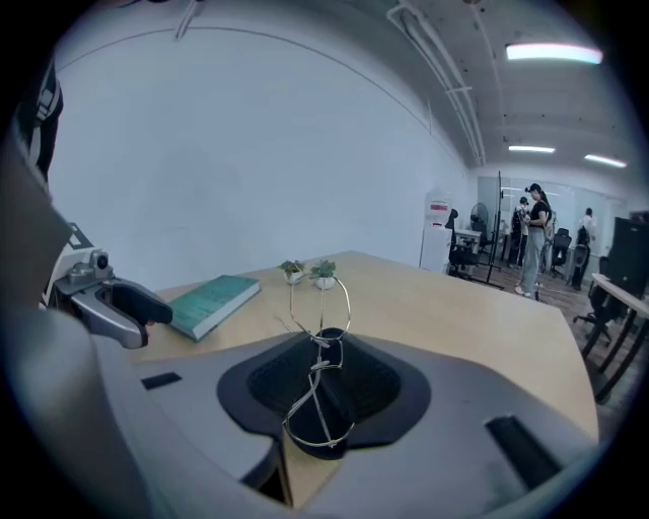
Camera-to-surface at <428, 322> range? 28.2 cm
Distance from camera: which is greater, the surface at <221, 173> or the surface at <378, 201>? the surface at <378, 201>
Tell me the distance between the camera and the surface at <395, 186>. 120.2 cm
What depth does the camera see the surface at <211, 163> at? 48.7 cm
Can you estimate how far the surface at <428, 322> is from the surface at <211, 163>? 89.7 cm
Depth to the surface at <369, 292>, please. 43.4 cm
